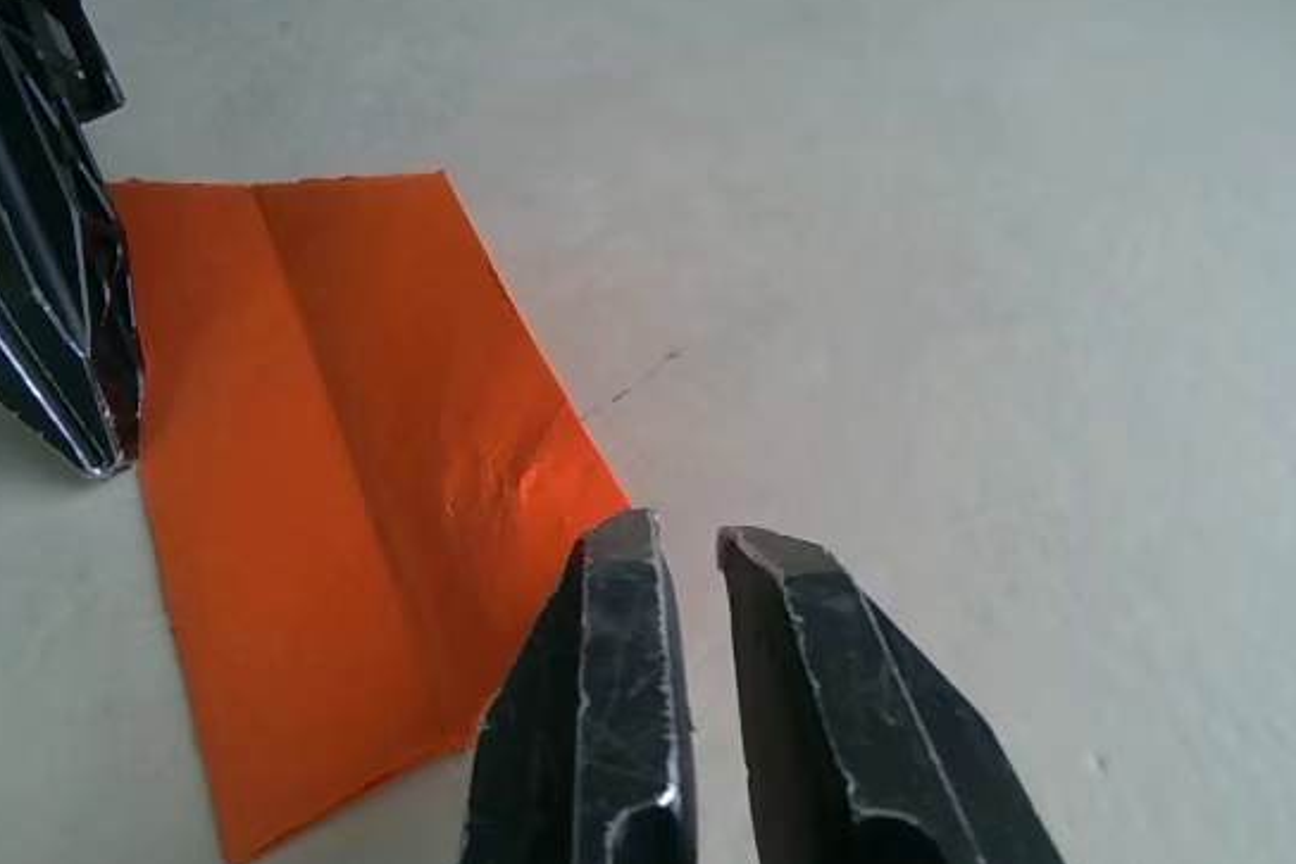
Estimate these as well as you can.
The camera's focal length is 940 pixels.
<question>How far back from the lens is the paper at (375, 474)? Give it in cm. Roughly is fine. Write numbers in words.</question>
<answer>Fifteen centimetres</answer>
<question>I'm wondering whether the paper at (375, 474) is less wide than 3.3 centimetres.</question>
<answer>No</answer>
